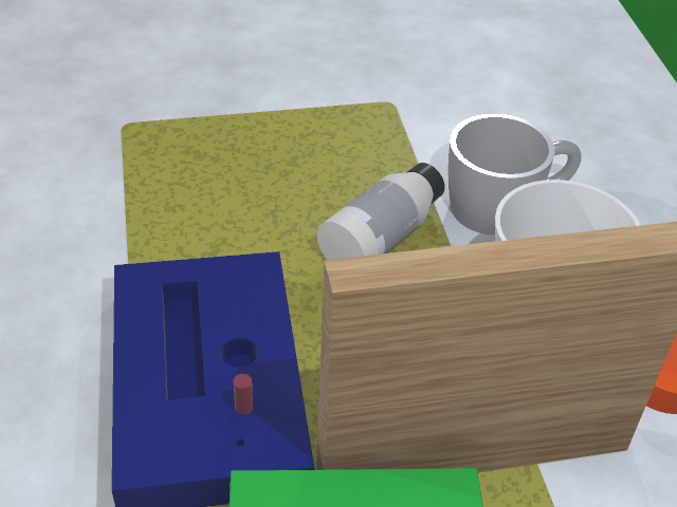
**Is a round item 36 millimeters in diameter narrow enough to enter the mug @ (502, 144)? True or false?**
true

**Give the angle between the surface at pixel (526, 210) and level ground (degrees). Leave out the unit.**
81

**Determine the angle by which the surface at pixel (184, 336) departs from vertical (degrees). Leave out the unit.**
90

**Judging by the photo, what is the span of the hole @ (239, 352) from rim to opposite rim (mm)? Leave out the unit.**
23

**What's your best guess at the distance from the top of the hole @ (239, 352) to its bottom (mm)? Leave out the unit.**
15

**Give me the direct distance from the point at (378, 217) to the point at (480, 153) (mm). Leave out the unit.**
123

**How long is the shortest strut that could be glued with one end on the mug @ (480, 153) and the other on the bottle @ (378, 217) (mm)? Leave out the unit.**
4

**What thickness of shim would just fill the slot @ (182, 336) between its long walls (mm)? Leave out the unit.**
23

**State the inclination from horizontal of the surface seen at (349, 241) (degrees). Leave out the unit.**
89

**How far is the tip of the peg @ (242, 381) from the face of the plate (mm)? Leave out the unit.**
24

